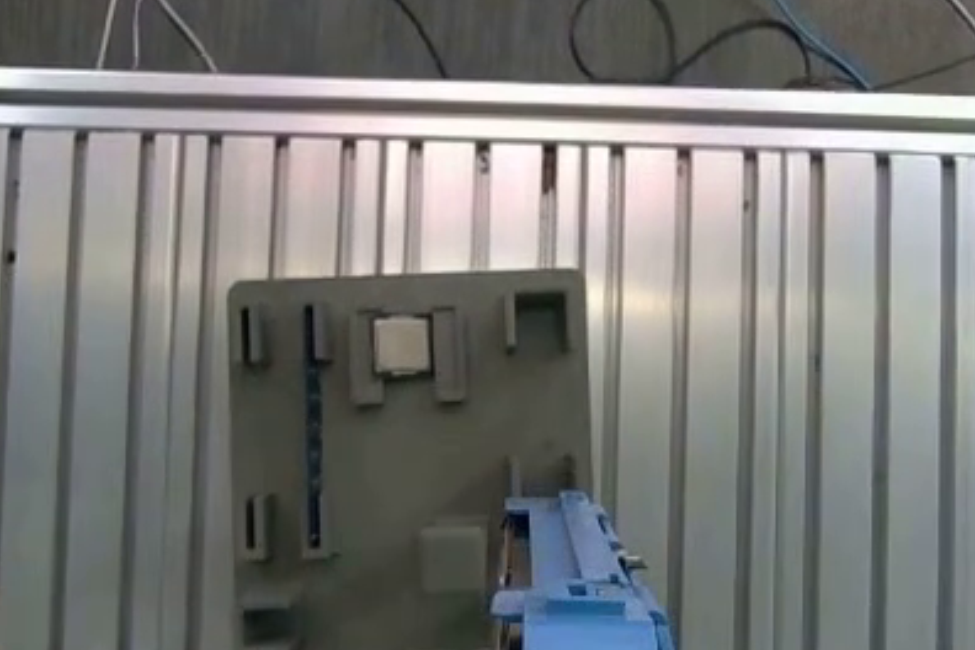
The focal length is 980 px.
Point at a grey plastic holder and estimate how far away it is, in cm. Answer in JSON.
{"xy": [402, 405], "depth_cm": 56.4}
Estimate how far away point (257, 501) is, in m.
0.545
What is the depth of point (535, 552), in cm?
17.7
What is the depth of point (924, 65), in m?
1.453
